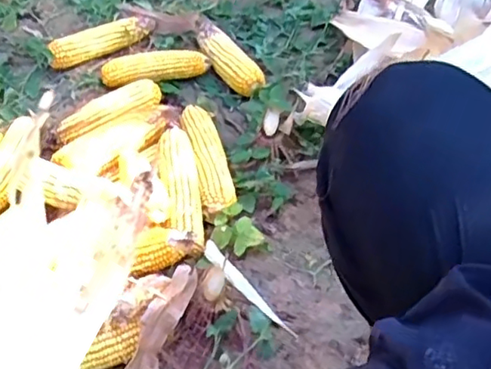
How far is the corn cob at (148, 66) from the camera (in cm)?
102.2
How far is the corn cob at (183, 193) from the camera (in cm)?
80.6
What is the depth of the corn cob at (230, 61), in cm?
104.3
